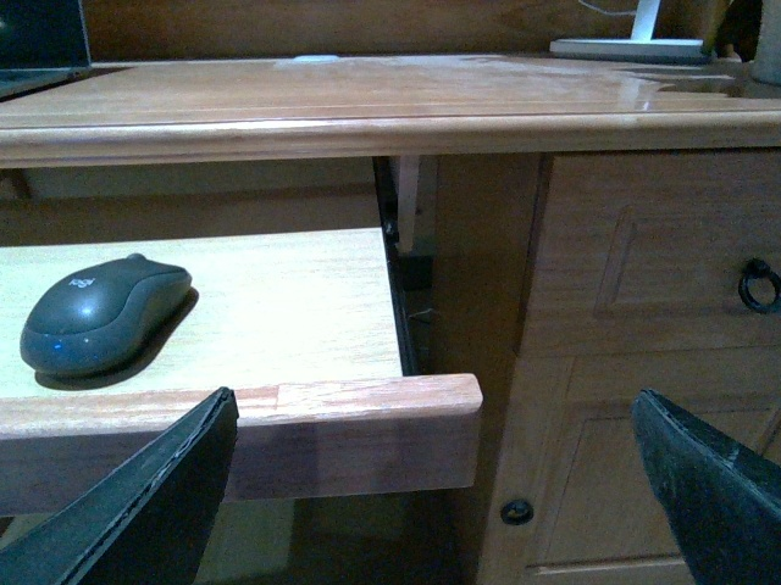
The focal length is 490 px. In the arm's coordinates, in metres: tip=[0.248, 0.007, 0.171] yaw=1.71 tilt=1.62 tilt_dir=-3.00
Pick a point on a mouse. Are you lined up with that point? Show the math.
Mouse: pixel (95, 317)
Where the gripper would land if lowered straight down: below the picture
Gap right in the picture ≈ -0.141 m
Gap up in the picture ≈ 0.107 m
Picture right, in the arm's axes = (cos(yaw), sin(yaw)) = (cos(1.71), sin(1.71)) = (-0.139, 0.990)
Picture up, in the arm's axes = (-sin(yaw), cos(yaw)) = (-0.990, -0.139)
Move = gap right * picture right + gap up * picture up = -0.141 * (-0.139, 0.990) + 0.107 * (-0.990, -0.139) = (-0.086, -0.154) m
New position = tip + move = (0.248, 0.007) + (-0.086, -0.154) = (0.162, -0.147) m
Distance to move = sqrt((-0.086)^2 + (-0.154)^2) = 0.176 m
Lined up (within 0.02 m)? 0.176 >= 0.02, so no
